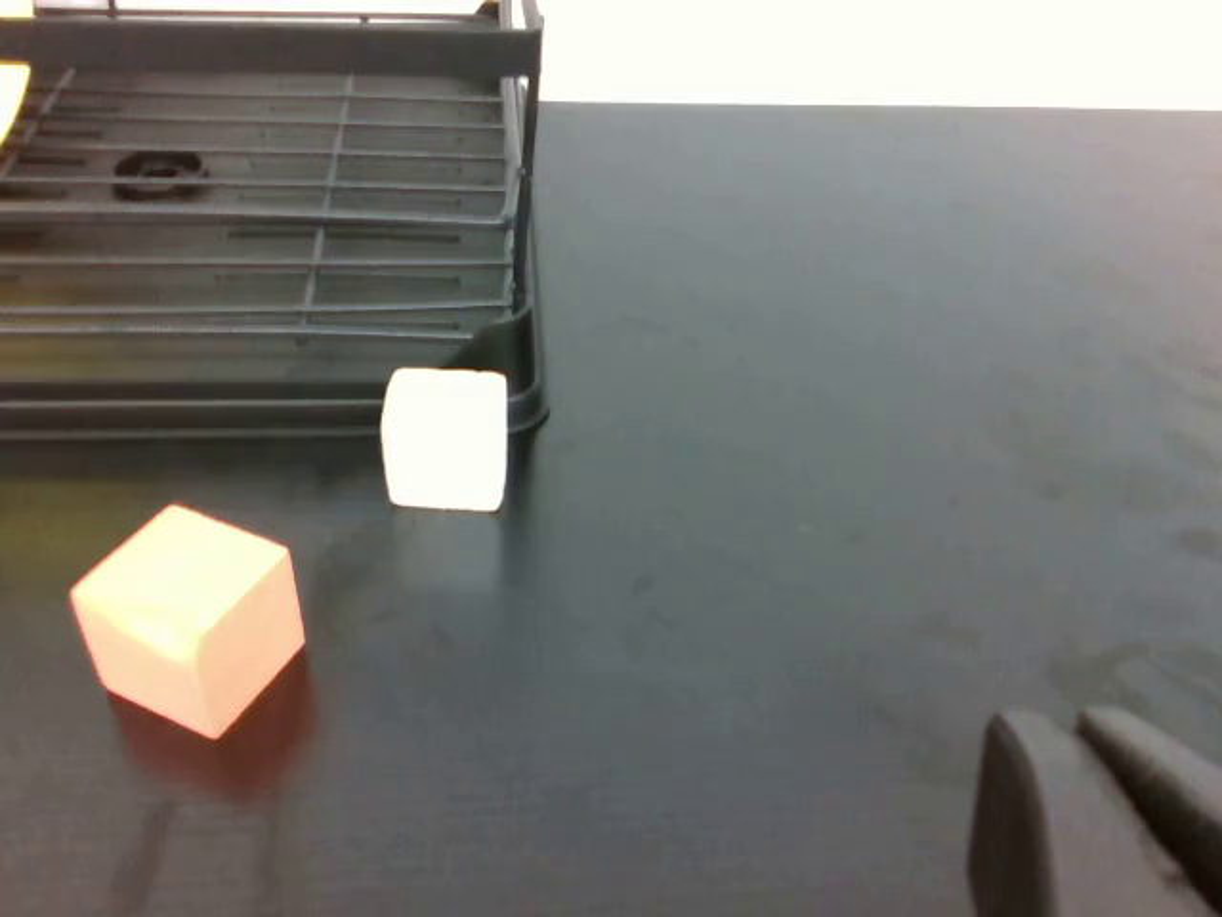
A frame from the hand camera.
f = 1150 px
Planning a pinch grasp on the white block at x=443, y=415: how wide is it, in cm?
3.8
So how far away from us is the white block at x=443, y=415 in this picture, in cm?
36.1
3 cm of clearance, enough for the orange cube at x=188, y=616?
no
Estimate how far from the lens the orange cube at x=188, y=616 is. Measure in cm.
28.0
